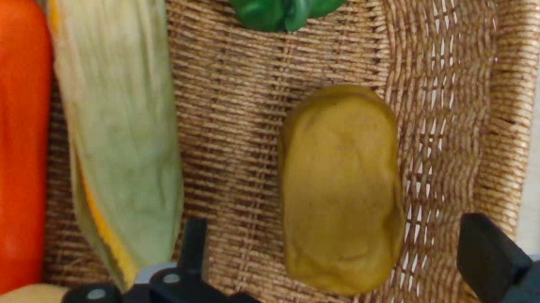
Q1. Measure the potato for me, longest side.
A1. 9.2 centimetres

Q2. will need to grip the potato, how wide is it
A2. 5.1 centimetres

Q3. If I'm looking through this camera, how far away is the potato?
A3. 23.7 centimetres

